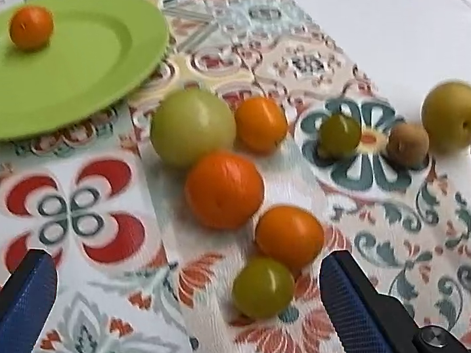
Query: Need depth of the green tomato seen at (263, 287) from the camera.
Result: 0.170 m
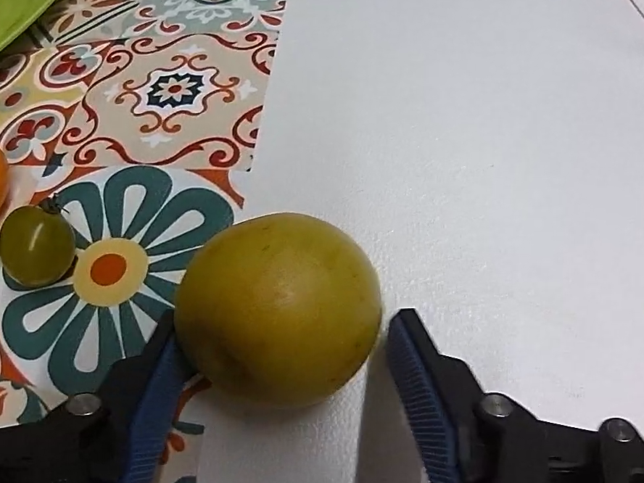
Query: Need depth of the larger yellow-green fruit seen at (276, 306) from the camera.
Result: 0.090 m
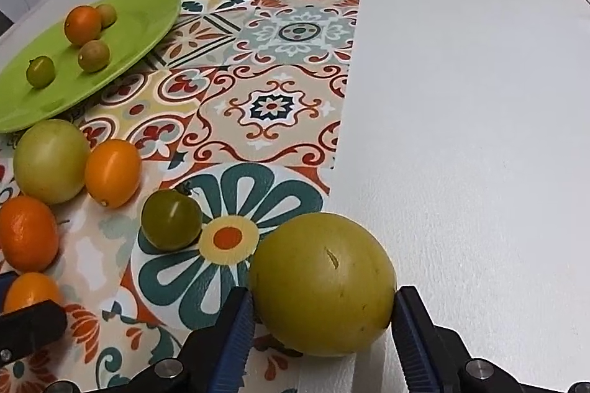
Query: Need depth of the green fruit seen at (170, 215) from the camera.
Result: 0.155 m
